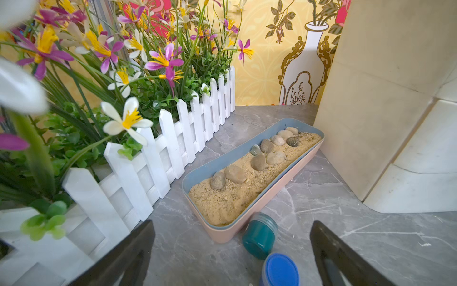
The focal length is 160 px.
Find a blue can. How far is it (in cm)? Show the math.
Position in the image: (280, 271)
Edge pixels: (262, 269), (297, 269)
Apparent span = 297 - 262 = 35 px
Physical span ~ 3.3 cm
Distance from the camera = focal length * physical span / apparent span = 160 * 3.3 / 35 = 15.1 cm
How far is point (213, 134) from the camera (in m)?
0.38
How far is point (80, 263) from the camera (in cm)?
14.6
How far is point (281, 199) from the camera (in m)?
0.25
